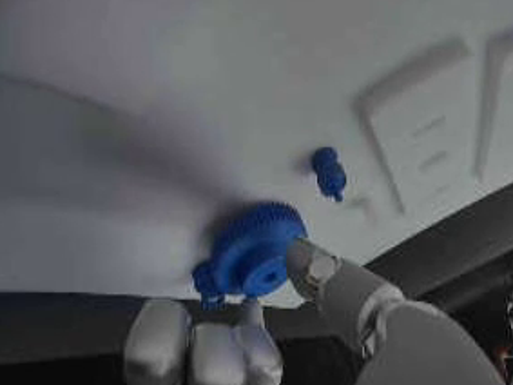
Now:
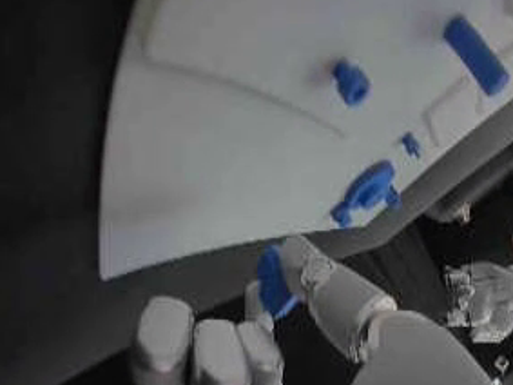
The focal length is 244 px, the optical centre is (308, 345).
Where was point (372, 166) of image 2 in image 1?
[255, 207]
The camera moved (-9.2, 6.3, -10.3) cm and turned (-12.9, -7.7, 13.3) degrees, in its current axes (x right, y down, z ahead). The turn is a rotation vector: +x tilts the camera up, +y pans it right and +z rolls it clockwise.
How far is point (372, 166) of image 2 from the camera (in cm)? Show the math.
In image 1: (255, 207)
Lens distortion: too large to triangulate
Estimated depth ≈ 21.1 cm
